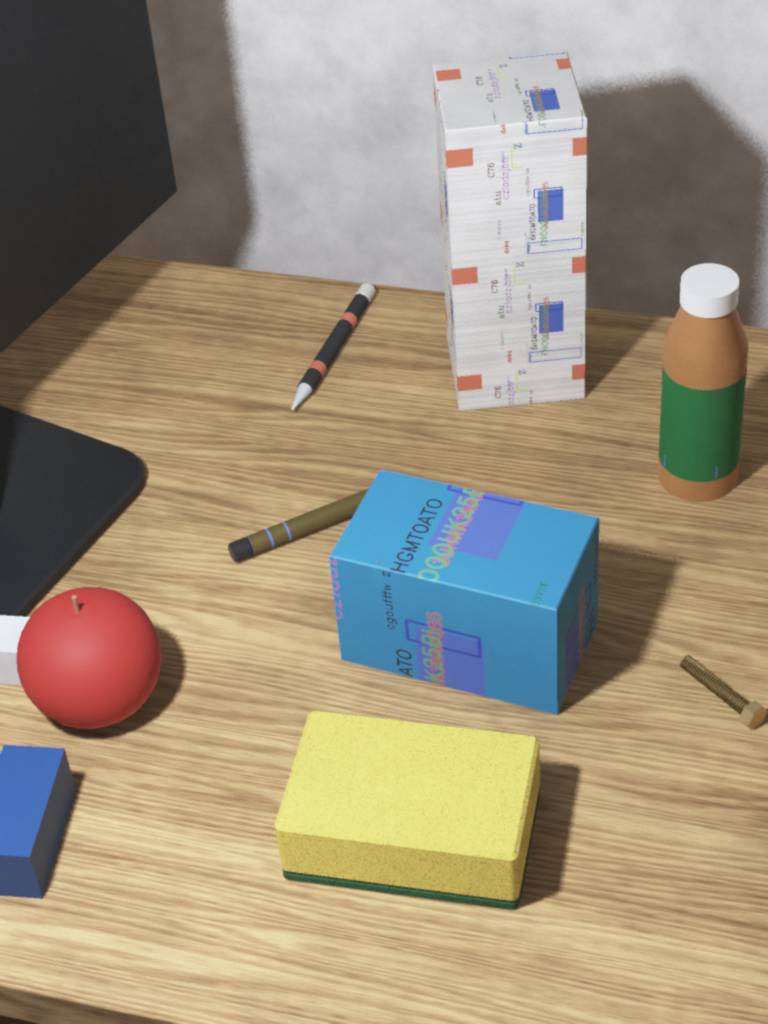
Distance, point (751, 20) to the pen seen at (334, 343)?
(A) 13.0 inches
(B) 27.4 inches
(C) 6.2 inches
(D) 57.7 inches
Answer: (A)
Which lies at a shorter distance from the camera: the sponge seen at (410, 809) or the pen seen at (334, 343)?
(A) the sponge
(B) the pen
Answer: (A)
the depth at the box seen at (467, 589)?
(A) 36.6 inches
(B) 17.3 inches
(C) 77.5 inches
(D) 164.0 inches
Answer: (A)
What's the camera's distance to point (386, 610)?
(A) 56.3 inches
(B) 83.5 inches
(C) 123.9 inches
(D) 38.0 inches
Answer: (D)
